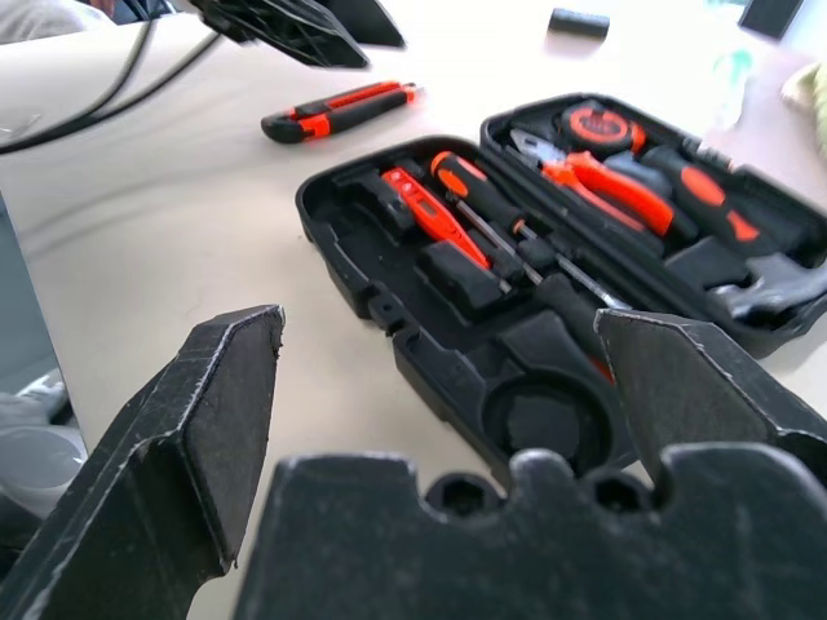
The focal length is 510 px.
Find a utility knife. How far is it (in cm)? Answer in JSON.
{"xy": [343, 110], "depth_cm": 40.2}
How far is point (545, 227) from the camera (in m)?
0.315
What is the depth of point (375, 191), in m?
0.326
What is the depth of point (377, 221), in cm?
32.8
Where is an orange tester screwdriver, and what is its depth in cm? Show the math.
Position in the image: (432, 217)
Edge pixels: (425, 232), (447, 209)
Span in the image = √((447 - 425)² + (232 - 209)²) = 32 px
Actual span ≈ 2.1 cm
Distance from the camera = focal length × actual span / span in the image = 510 × 2.1 / 32 = 33.5 cm
